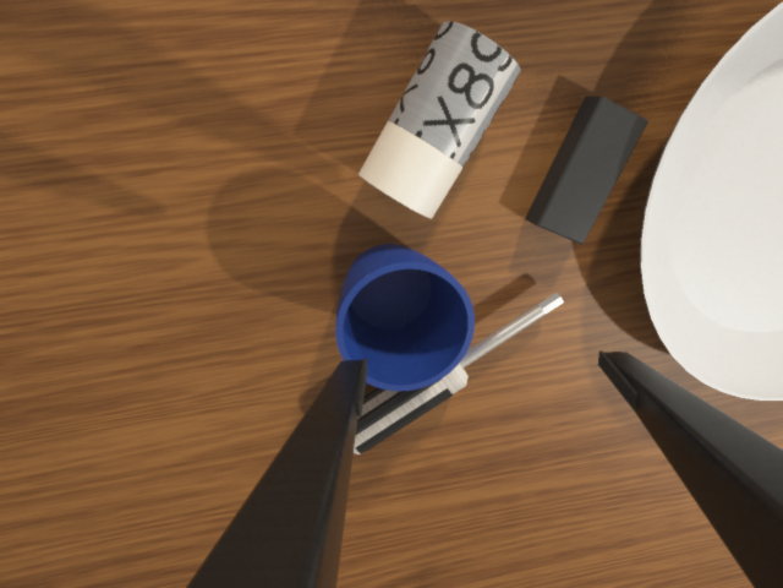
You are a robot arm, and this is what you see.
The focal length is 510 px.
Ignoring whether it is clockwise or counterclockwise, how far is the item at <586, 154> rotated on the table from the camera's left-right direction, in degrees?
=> about 67 degrees
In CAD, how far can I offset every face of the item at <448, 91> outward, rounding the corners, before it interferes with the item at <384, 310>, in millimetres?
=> about 14 millimeters
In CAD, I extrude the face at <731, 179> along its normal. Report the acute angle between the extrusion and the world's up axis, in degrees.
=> about 0 degrees
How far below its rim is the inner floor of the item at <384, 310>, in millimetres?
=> about 41 millimeters
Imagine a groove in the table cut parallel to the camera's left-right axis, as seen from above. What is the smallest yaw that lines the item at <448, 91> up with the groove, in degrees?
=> about 59 degrees
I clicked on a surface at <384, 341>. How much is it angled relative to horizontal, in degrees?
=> about 81 degrees
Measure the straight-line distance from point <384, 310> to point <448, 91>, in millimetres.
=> about 94 millimeters
